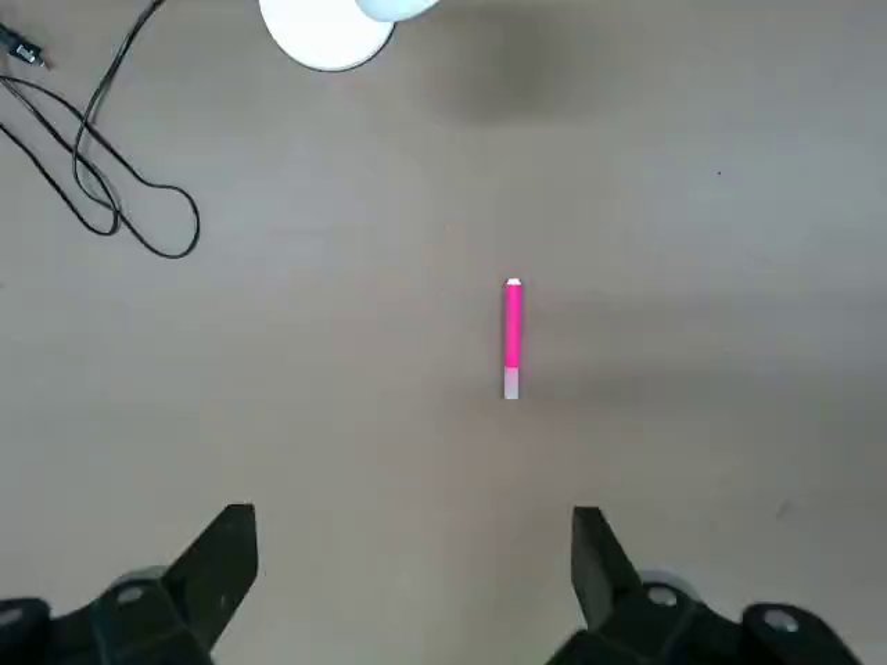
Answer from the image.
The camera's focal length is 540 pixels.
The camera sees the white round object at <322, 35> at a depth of 540 mm.
